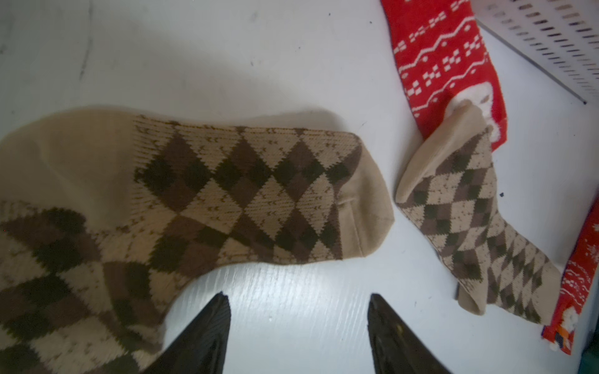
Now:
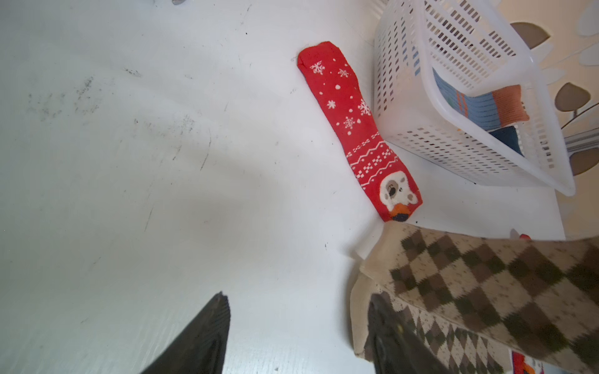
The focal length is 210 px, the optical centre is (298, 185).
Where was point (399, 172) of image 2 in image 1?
[483, 85]
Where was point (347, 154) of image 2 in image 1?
[397, 47]
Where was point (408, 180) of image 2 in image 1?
[494, 100]
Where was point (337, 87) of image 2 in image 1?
out of view
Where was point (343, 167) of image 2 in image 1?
[386, 74]
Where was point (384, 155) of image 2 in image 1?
[467, 49]
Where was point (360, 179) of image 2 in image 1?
[413, 99]
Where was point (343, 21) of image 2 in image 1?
out of view
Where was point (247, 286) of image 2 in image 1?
[208, 281]
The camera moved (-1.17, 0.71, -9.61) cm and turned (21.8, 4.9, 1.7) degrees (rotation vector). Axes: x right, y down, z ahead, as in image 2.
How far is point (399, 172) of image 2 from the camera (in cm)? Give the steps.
Match in image 1: (483, 85)
Lens distortion: small, but non-square pixels can throw off triangulation
Estimated depth ≈ 27.8 cm
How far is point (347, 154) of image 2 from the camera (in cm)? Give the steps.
Match in image 1: (397, 47)
Lens distortion: small, but non-square pixels can throw off triangulation
Estimated depth ≈ 25.7 cm
